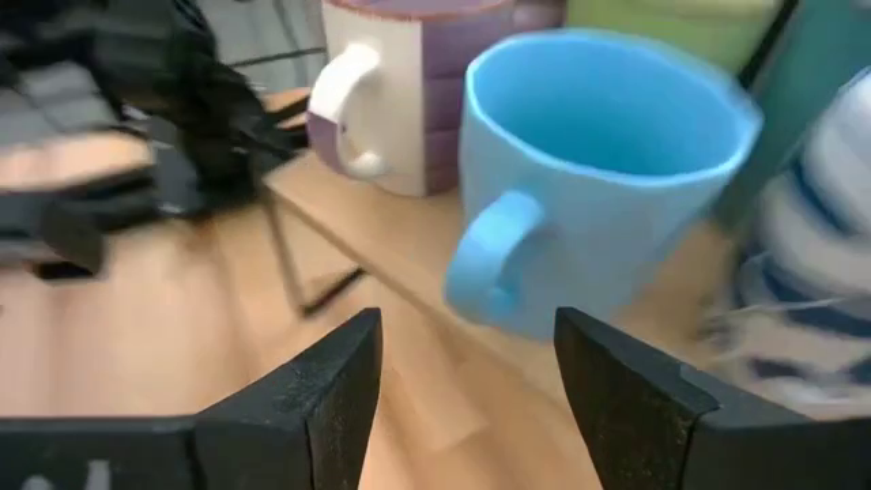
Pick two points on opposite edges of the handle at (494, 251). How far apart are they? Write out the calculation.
Actual size: about 3.8 cm
Opposite edges: (472, 318), (514, 191)
Apparent size = sqrt((514 - 472)^2 + (318 - 191)^2) = 134 px
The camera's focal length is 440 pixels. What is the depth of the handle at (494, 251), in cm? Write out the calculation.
Depth = focal length * actual size / apparent size = 440 * 3.8 / 134 = 12.5 cm
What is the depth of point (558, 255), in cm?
13.7
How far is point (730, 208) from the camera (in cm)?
22.3
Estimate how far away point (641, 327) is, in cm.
19.2
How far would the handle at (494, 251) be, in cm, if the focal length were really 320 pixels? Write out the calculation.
Depth = focal length * actual size / apparent size = 320 * 3.8 / 134 = 9.1 cm
